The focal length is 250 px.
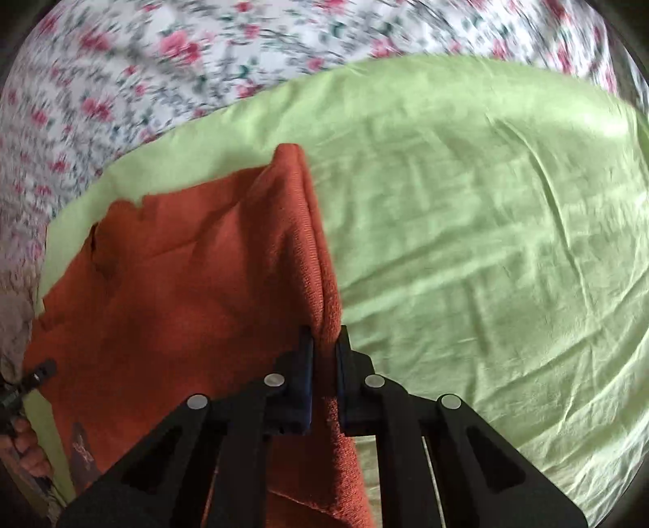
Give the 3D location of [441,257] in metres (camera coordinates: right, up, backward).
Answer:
(0.065, 0.006, -0.127)

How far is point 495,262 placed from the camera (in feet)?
0.38

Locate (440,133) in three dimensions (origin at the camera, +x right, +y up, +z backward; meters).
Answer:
(0.086, 0.099, -0.149)

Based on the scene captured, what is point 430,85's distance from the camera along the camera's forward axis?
5.88 inches

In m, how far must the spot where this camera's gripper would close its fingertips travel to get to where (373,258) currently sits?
0.05

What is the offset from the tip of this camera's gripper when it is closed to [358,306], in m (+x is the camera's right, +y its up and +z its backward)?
(0.019, 0.016, -0.008)

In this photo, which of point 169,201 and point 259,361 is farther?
point 169,201

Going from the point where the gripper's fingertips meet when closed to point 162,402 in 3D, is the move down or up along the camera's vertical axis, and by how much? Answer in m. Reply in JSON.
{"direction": "down", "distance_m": 0.058}

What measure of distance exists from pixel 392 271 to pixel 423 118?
126 millimetres

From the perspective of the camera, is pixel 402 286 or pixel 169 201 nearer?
pixel 402 286

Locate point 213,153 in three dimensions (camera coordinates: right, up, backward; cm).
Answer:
(-10.2, 10.8, -20.0)

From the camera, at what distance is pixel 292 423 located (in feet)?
0.21

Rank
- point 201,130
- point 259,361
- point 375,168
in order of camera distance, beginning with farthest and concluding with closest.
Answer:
point 201,130
point 375,168
point 259,361

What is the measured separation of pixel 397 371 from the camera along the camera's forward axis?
120 millimetres

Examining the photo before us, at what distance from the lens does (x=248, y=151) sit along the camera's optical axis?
195mm

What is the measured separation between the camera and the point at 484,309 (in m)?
0.11

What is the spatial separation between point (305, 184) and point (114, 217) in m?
0.21

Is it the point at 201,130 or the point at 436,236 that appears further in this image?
the point at 201,130

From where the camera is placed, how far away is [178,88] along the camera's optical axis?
0.18m

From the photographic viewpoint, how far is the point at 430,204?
134 millimetres

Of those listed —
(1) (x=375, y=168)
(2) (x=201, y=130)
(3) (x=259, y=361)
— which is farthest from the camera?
(2) (x=201, y=130)

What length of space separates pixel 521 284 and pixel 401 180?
0.10m

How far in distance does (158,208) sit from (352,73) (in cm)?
20.3

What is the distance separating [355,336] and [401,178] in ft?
0.33

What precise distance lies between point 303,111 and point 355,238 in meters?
0.12

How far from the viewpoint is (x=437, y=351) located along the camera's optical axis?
116mm

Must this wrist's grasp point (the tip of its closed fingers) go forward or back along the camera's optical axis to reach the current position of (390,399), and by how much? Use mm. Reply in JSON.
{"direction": "back", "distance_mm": 64}
